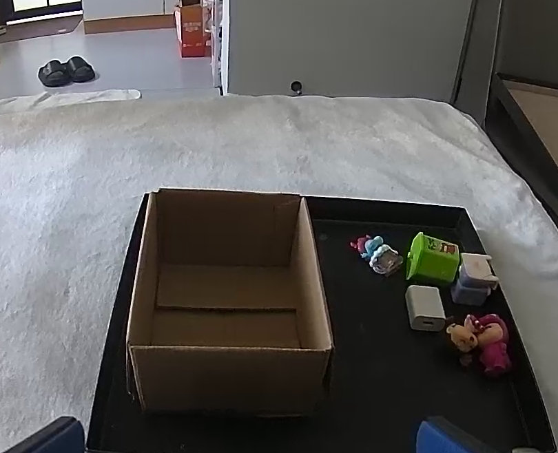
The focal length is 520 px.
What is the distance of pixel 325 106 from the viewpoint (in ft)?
2.961

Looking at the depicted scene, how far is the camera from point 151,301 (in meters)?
0.451

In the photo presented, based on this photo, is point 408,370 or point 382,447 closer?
point 382,447

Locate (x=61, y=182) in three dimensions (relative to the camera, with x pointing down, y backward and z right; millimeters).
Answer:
(-69, -678, -303)

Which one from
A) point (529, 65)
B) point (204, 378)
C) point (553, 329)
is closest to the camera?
point (204, 378)

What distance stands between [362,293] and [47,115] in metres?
0.655

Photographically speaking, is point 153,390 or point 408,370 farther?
point 408,370

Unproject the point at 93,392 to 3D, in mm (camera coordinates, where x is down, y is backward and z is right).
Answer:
(142, -409, -161)

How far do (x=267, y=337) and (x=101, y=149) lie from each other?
0.449m

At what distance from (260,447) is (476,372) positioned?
22.5 cm

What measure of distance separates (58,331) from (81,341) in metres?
0.029

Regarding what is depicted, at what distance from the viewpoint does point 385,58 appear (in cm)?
180.8

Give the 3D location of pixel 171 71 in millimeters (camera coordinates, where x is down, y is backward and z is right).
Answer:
(-685, -2146, -455)

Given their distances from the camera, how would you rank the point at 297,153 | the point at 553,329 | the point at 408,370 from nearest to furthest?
the point at 408,370 → the point at 553,329 → the point at 297,153

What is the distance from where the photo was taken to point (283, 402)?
15.01 inches

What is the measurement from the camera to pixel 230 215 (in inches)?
19.65

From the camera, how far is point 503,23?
0.923 meters

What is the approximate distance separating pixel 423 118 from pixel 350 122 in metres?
0.141

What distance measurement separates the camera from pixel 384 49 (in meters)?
1.783

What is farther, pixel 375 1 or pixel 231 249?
pixel 375 1

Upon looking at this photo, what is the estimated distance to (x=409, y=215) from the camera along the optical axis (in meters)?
0.621

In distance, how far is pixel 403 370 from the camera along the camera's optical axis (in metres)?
0.456

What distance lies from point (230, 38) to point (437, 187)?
1.205 m
